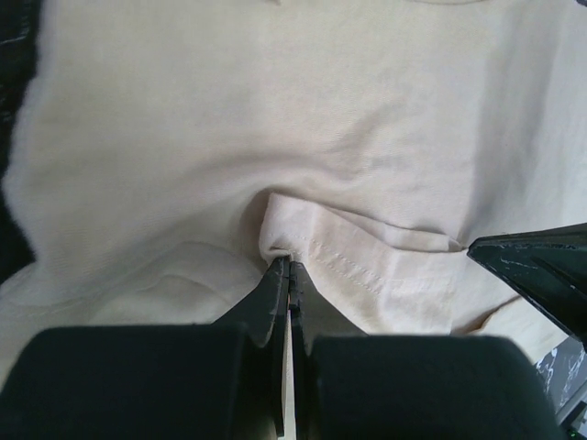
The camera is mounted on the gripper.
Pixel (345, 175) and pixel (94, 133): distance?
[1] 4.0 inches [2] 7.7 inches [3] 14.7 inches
[1]

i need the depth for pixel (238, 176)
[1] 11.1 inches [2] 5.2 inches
[2]

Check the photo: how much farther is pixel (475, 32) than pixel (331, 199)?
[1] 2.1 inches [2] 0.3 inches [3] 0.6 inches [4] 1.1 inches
[4]

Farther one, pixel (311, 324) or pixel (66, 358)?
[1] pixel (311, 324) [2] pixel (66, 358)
[1]

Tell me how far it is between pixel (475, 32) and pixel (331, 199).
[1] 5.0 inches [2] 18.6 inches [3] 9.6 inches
[1]

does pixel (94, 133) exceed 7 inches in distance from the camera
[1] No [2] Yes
[1]

